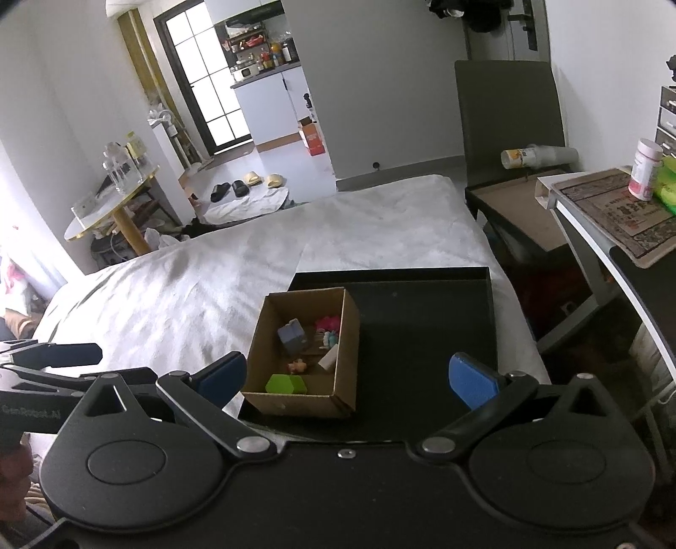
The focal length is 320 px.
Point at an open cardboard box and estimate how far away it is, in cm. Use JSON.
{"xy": [346, 371], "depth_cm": 41.7}
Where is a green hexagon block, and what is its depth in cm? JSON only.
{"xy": [285, 383], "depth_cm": 42.8}
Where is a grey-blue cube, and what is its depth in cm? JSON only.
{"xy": [292, 333], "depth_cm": 49.7}
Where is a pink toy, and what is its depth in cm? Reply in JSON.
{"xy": [328, 323], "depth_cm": 51.4}
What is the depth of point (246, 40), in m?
2.12
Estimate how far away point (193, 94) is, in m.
2.48
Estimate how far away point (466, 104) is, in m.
0.74
